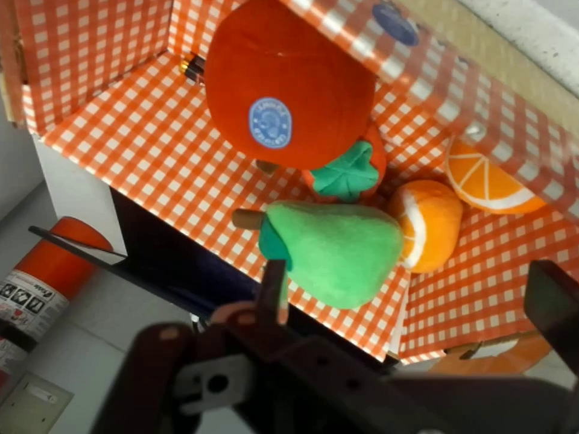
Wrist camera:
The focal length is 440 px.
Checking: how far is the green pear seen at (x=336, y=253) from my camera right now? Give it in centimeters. 25 cm.
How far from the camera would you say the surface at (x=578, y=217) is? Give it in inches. 5 in.
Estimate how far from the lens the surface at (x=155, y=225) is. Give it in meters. 0.50 m.
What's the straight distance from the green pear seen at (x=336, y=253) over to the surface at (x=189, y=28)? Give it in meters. 0.16 m.
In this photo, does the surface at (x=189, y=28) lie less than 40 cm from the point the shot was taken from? Yep.
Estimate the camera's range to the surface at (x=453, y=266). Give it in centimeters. 29 cm.
